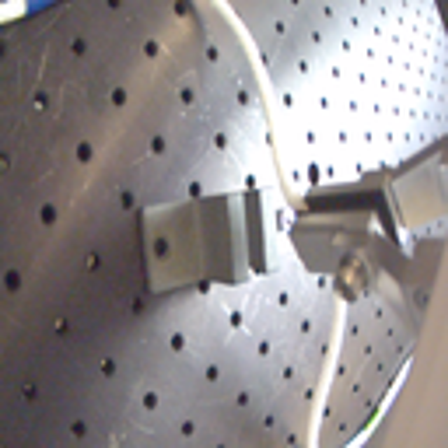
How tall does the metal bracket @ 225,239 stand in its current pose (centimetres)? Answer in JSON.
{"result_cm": 2.9}
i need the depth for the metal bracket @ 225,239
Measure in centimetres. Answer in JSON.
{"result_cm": 15.5}
